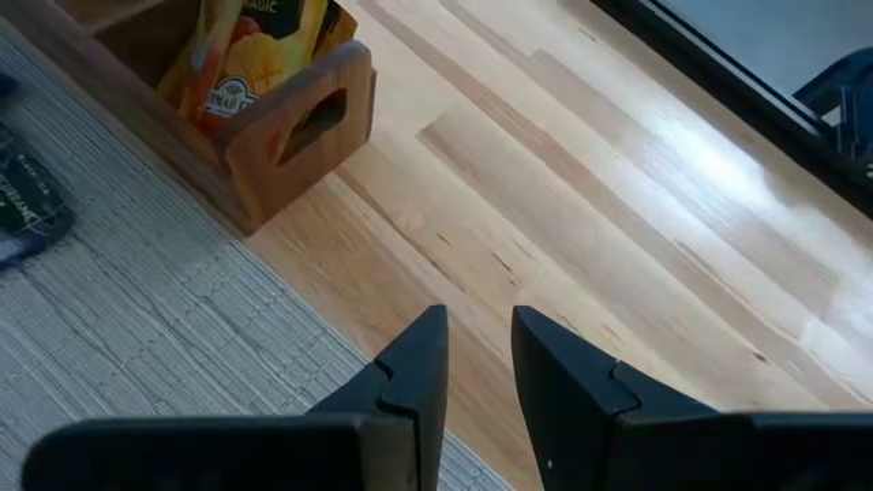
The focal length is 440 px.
Q: How far does the hand need to go straight ahead to be even with the wooden box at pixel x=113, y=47?
Options: 95 mm | 55 mm
A: 95 mm
Q: What left-right shift would put the TCP in line with the wooden box?
Options: 143 mm to the left | 143 mm to the right
A: 143 mm to the left
Q: how far is the wooden box off the gripper line vertically in the hand cam
Options: 69 mm up | 69 mm down
A: 69 mm up
